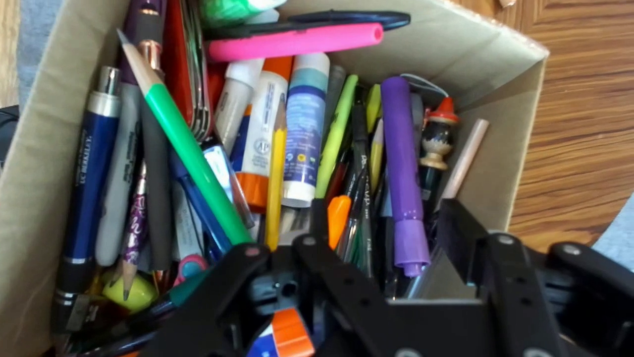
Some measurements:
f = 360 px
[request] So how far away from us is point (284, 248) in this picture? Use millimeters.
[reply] 129 millimetres
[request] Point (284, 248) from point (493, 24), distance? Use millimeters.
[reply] 141 millimetres
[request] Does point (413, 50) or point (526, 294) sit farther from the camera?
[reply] point (413, 50)
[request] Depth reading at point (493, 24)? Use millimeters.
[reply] 170 millimetres
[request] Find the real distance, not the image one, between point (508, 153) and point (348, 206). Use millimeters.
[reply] 86 millimetres
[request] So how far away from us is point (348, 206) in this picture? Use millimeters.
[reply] 199 millimetres
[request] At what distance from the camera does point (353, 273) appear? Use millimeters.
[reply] 98 millimetres
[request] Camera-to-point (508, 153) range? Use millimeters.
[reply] 187 millimetres
